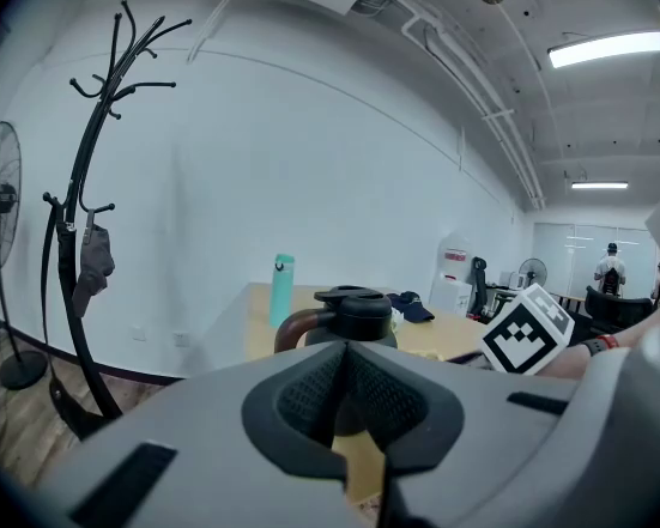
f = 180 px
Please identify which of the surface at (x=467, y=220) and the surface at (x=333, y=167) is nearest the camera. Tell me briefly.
The surface at (x=333, y=167) is closer to the camera.
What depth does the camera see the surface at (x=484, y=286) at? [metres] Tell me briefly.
About 2.16 m.
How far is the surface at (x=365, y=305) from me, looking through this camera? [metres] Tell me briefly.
0.22 m or so.
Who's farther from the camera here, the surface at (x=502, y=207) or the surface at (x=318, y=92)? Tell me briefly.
The surface at (x=502, y=207).
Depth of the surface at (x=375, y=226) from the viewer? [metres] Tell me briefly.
Roughly 1.37 m.
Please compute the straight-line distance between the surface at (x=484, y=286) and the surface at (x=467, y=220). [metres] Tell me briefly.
Estimated: 1.04 m.
